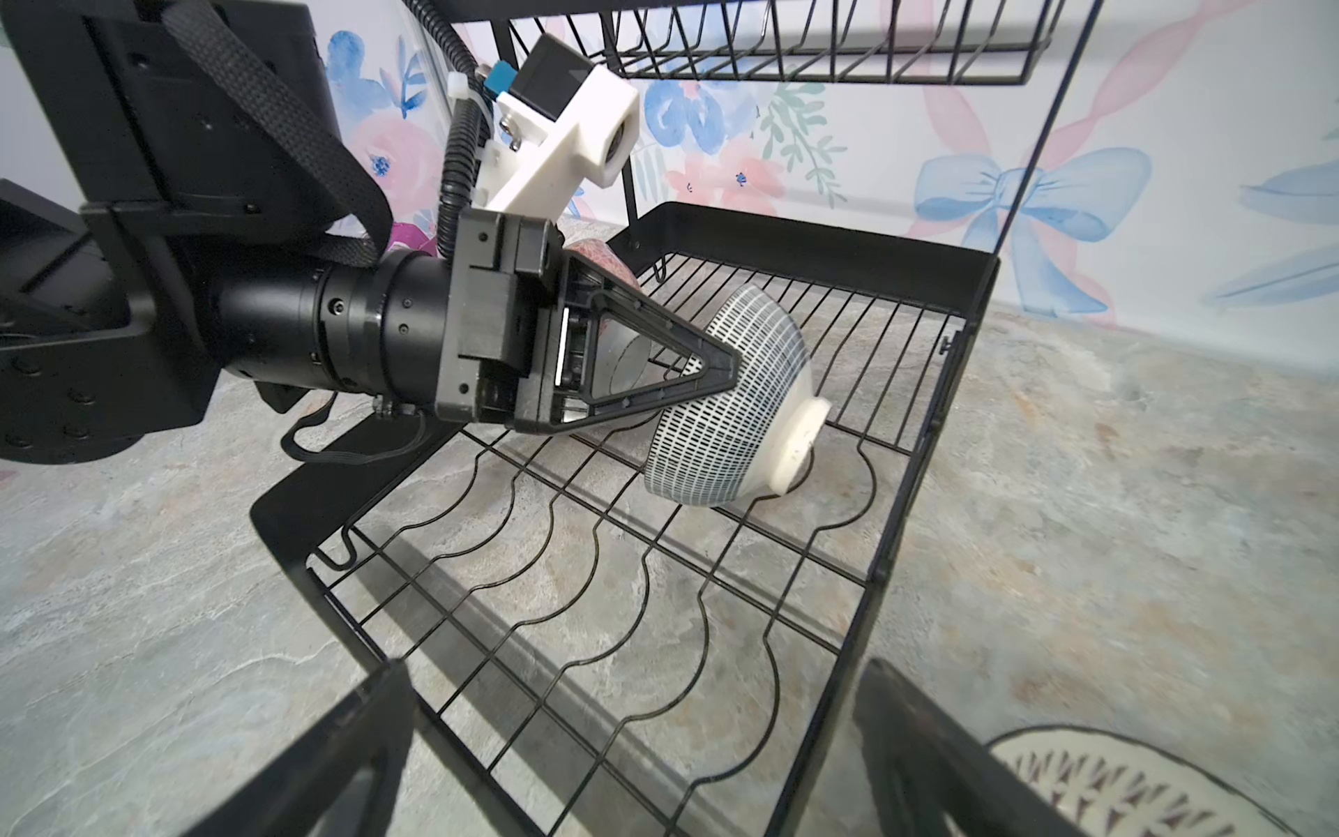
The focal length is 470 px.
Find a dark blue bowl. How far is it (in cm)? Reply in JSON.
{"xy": [730, 415], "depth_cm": 20.0}
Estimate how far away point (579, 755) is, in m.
0.221
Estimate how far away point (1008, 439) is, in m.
0.312
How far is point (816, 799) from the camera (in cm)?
19.8
